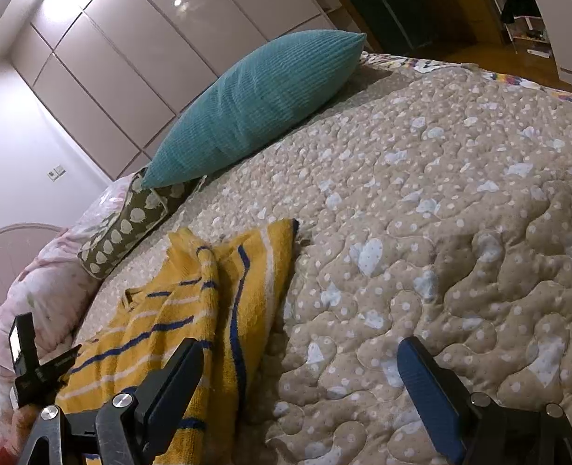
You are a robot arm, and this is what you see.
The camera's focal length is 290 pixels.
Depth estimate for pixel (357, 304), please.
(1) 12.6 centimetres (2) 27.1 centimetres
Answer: 1
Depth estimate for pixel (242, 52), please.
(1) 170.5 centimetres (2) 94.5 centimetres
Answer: 1
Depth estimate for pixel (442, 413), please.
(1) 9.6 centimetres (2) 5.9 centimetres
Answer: 2
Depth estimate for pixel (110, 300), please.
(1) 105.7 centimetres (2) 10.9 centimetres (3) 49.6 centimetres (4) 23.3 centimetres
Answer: 3
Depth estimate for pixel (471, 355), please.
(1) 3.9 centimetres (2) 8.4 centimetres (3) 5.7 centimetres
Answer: 2
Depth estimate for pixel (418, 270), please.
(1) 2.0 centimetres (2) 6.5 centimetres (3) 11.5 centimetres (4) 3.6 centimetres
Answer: 3
